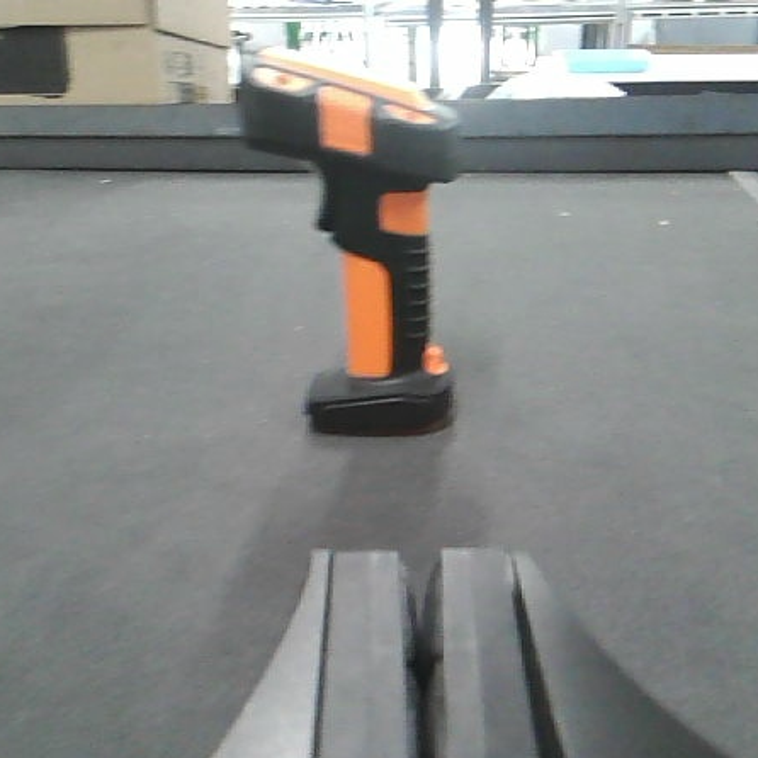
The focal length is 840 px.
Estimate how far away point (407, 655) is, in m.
0.091
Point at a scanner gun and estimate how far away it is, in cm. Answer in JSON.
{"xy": [374, 238], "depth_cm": 40.1}
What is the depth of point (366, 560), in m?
0.107
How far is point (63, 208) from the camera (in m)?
0.874
